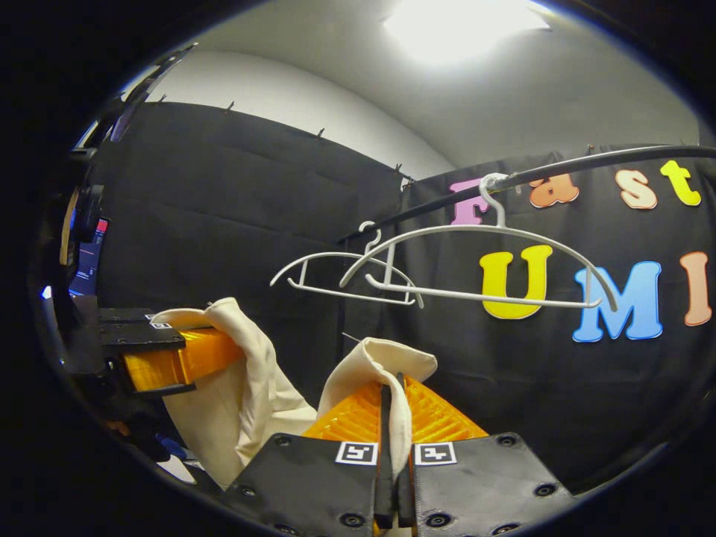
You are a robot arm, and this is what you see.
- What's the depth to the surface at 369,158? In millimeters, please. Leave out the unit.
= 1380
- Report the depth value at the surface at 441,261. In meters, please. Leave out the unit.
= 1.064
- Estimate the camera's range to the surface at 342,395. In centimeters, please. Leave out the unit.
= 13.1
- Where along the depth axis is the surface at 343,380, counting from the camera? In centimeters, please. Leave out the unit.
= 13.3
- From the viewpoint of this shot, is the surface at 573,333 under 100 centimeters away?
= Yes
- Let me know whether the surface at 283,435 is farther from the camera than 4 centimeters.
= Yes
